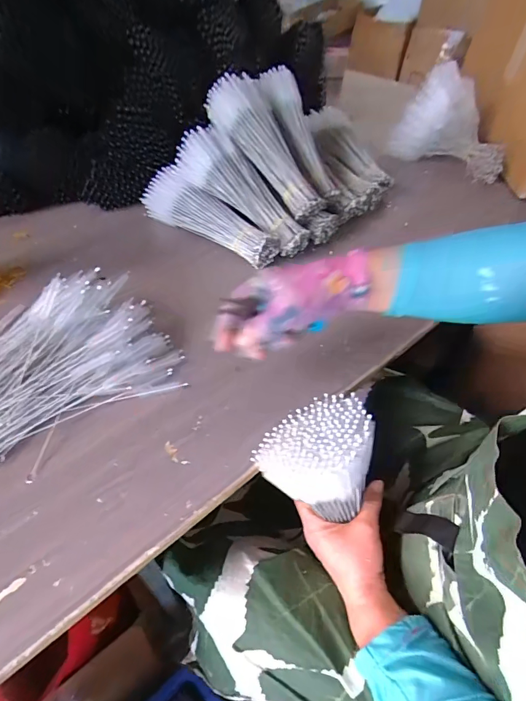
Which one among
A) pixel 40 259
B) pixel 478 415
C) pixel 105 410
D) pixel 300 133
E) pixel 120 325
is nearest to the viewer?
pixel 105 410

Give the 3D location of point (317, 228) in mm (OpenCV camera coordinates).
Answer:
(81, -184, 645)

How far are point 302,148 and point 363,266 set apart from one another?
1.402 feet

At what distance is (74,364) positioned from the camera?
41.2 cm

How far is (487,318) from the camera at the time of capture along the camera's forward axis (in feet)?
1.304

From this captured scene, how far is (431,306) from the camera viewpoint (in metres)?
0.395

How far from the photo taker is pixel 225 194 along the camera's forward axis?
0.657 m

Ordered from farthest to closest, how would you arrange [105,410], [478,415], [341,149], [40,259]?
[341,149], [40,259], [478,415], [105,410]

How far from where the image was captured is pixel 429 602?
0.337 metres

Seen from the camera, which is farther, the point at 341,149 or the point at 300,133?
the point at 341,149

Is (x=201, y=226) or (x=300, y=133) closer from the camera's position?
(x=201, y=226)

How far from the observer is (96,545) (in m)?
0.308

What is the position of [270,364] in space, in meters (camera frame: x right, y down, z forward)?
(0.007, 0.020, 0.476)

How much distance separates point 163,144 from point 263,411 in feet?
1.875

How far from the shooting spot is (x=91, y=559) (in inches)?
11.79

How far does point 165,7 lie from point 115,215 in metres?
0.379

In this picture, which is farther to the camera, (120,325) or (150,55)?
(150,55)

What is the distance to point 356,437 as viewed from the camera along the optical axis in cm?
34.4

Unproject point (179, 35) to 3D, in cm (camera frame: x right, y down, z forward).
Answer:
(-16.1, -57.1, 78.3)

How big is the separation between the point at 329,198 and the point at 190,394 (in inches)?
16.29

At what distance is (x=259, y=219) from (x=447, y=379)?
754 mm

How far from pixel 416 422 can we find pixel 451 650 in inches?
10.72

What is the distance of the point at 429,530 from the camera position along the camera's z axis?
35.1 centimetres
